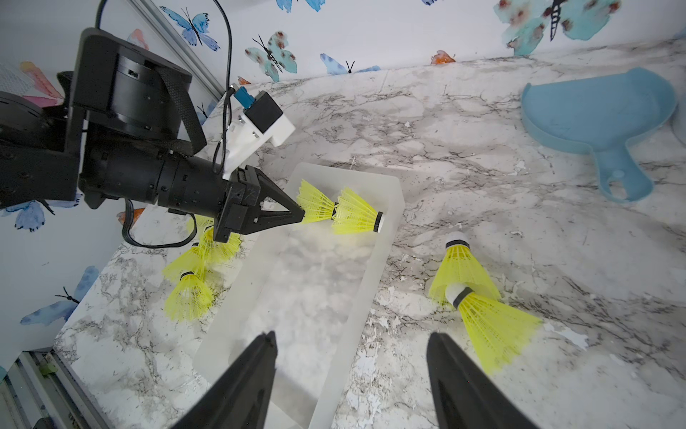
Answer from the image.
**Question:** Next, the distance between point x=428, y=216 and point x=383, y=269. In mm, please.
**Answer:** approx. 89 mm

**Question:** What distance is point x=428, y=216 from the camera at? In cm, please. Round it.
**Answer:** approx. 32 cm

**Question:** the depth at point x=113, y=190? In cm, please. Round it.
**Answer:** approx. 20 cm

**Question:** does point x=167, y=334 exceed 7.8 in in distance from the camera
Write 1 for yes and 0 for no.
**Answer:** 1

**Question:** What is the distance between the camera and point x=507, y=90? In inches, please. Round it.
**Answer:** approx. 15 in

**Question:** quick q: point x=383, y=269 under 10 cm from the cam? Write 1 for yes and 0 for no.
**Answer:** 0

